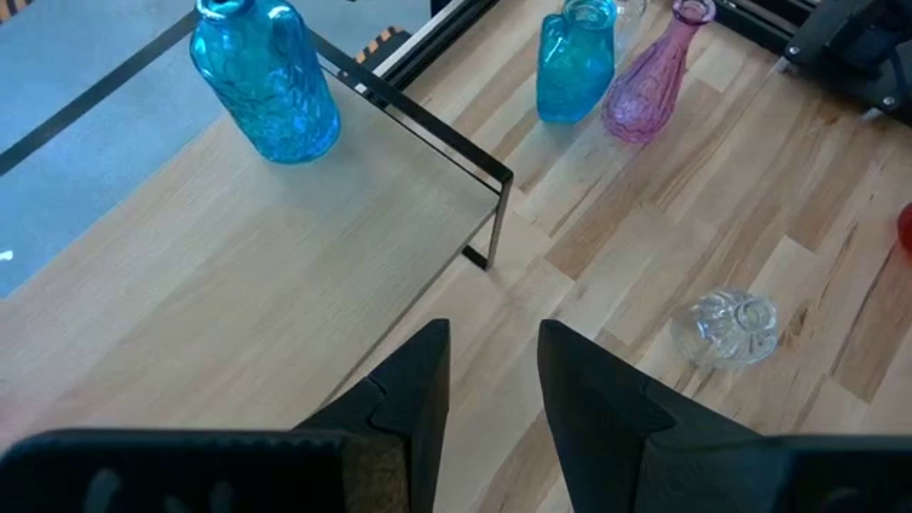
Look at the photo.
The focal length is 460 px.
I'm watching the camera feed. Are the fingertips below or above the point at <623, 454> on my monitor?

above

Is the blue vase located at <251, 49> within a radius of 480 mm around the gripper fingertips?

yep

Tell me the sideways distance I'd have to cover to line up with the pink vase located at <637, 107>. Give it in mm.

right: 167 mm

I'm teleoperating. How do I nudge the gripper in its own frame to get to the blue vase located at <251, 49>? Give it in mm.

left: 116 mm / up: 77 mm / forward: 159 mm

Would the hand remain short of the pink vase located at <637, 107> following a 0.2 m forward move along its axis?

yep

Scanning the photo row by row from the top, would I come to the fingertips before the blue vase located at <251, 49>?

nope

